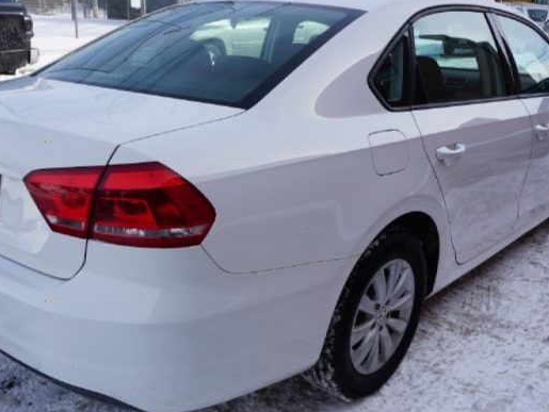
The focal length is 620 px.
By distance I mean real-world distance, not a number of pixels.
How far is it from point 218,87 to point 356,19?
26.9 inches

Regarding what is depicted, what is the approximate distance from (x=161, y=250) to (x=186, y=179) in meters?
0.21

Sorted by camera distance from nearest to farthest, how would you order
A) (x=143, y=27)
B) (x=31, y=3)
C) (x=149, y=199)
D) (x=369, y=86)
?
1. (x=149, y=199)
2. (x=369, y=86)
3. (x=143, y=27)
4. (x=31, y=3)

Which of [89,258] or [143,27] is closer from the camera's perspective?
[89,258]

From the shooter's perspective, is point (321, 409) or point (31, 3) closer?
point (321, 409)

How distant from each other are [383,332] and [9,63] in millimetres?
7003

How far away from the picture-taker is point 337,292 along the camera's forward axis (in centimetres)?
216

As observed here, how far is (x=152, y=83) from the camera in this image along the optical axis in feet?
7.65

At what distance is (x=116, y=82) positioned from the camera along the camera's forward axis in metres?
2.40

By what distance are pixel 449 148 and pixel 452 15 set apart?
77cm

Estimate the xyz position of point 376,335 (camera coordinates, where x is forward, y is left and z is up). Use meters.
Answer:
(2.53, -0.42, -0.54)

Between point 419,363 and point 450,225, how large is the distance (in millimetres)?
664

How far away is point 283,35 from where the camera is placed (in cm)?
252

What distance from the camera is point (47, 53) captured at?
12701 millimetres

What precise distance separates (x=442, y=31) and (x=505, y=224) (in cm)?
115

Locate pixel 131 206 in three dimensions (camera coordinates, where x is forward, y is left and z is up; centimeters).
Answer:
(170, 39, 0)

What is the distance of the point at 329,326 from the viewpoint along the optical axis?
2.23 meters

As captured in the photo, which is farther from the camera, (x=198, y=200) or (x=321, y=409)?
(x=321, y=409)

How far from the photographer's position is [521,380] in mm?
2774

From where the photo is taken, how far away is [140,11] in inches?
768

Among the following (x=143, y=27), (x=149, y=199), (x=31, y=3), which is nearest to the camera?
(x=149, y=199)

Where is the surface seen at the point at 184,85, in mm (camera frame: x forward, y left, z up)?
(2270, 325, 434)

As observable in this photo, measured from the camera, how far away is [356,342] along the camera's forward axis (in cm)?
243
